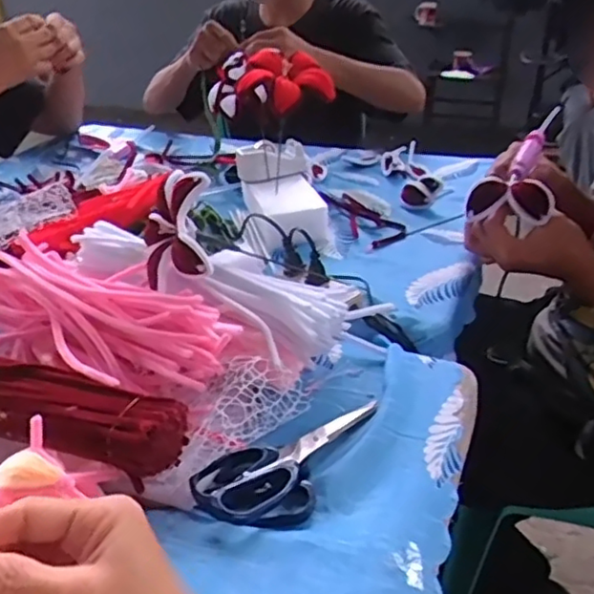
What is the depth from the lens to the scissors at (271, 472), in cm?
49.7
